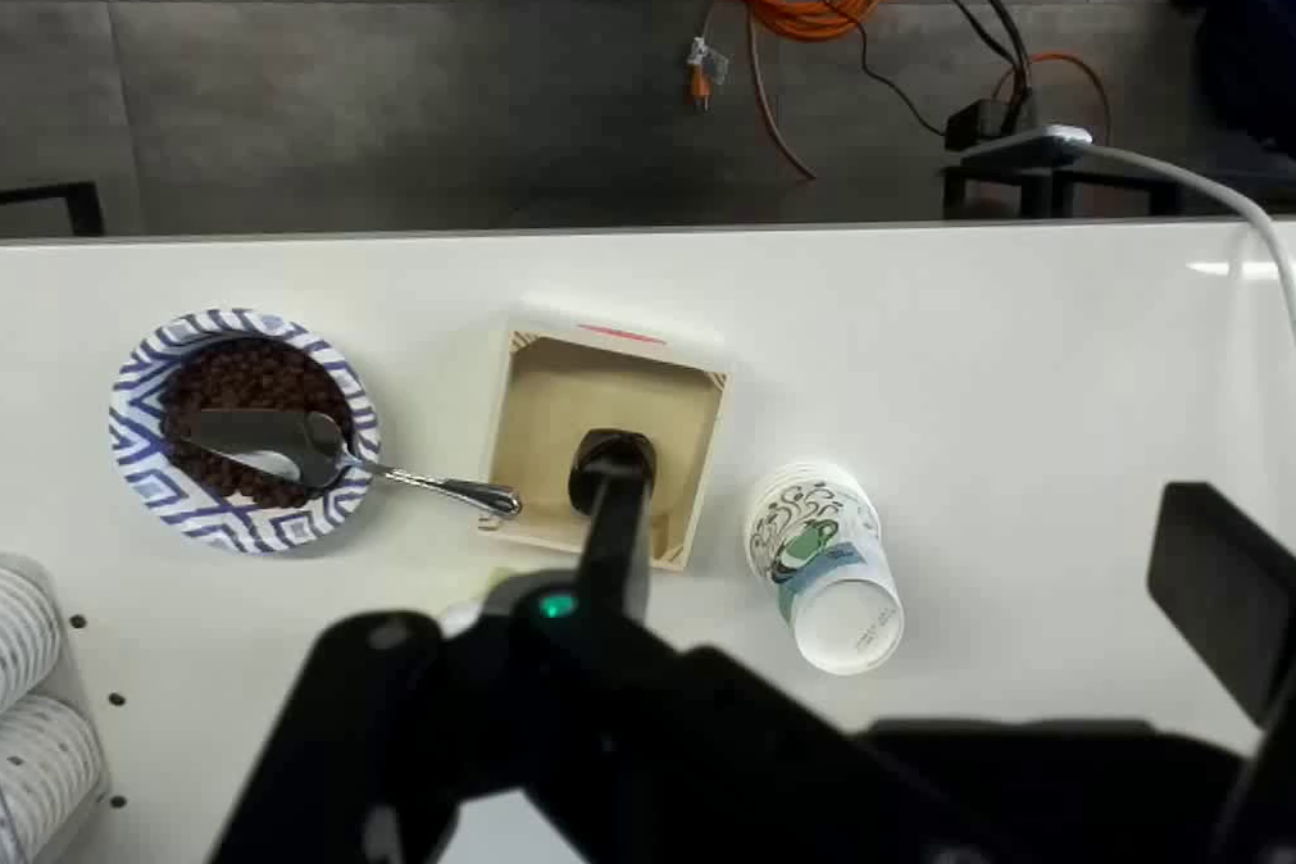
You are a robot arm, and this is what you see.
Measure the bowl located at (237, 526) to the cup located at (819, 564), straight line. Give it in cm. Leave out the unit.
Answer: 35.8
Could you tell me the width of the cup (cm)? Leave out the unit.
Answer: 7.1
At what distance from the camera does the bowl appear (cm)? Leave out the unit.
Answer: 58.1
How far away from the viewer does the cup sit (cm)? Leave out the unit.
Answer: 51.5
